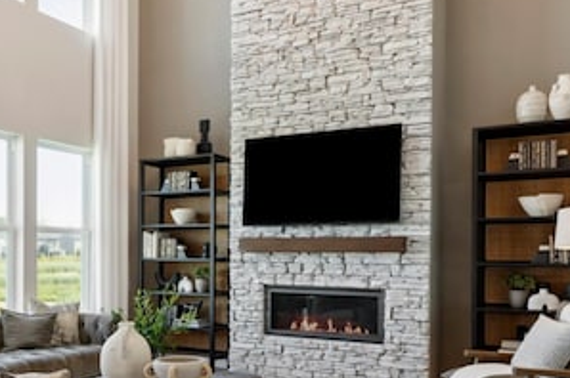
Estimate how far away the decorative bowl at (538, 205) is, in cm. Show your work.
Opposite edges: (517, 200), (563, 200)
True span ≈ 36.4 cm
Span in the image = 563 - 517 = 46 px
Focal length ≈ 630 px
Distance = focal length * true span / span in the image = 630 * 36.4 / 46 = 498.5 cm
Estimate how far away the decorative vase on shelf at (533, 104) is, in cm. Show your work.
Opposite edges: (531, 84), (531, 122)
True span ≈ 30.1 cm
Span in the image = 122 - 84 = 38 px
Distance = focal length * true span / span in the image = 630 * 30.1 / 38 = 499.0 cm
